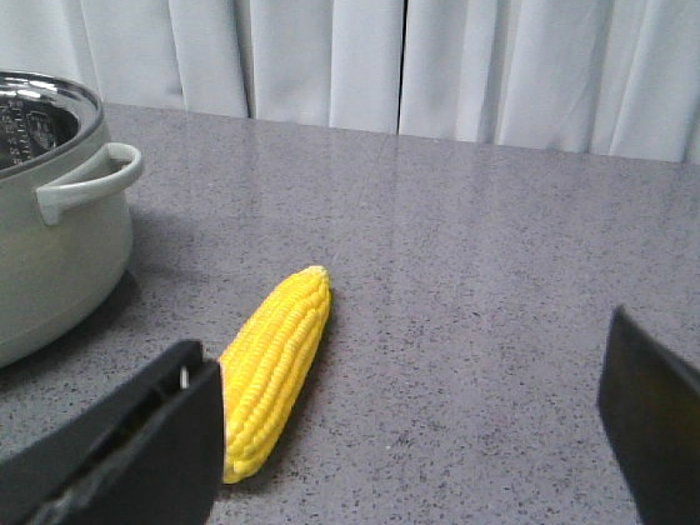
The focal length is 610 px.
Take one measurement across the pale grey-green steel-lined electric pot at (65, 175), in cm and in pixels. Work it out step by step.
True size: about 17.7 cm
Edge pixels: (71, 81), (71, 326)
Size in pixels = 326 - 81 = 245 px
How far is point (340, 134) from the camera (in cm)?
77.7
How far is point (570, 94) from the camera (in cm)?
73.9
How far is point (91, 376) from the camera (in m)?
0.39
